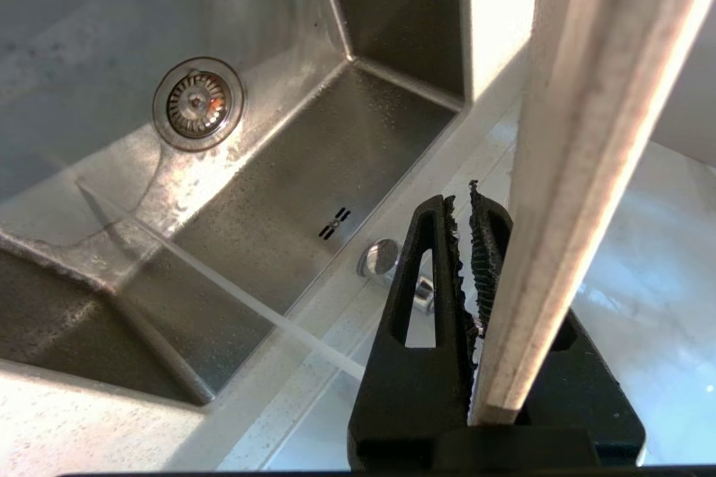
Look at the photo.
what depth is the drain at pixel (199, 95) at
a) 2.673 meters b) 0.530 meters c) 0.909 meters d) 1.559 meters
b)
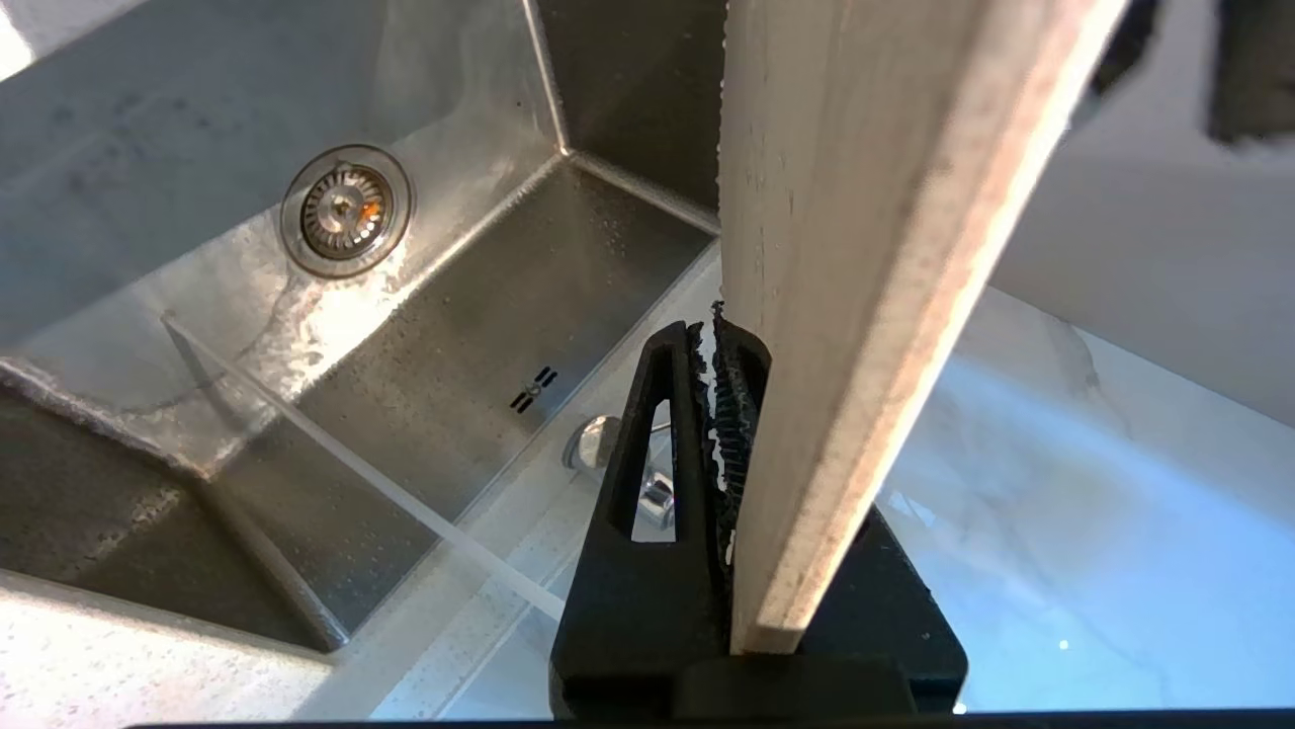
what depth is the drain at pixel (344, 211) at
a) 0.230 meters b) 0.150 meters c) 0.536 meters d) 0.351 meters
c)
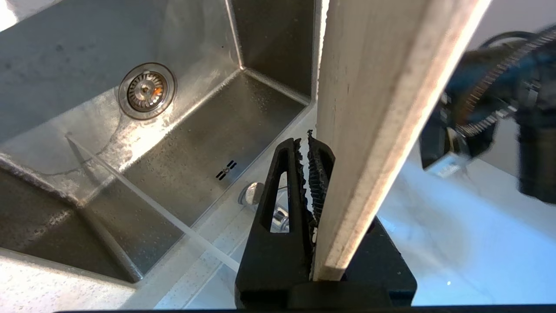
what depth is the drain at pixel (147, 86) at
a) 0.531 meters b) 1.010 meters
a)
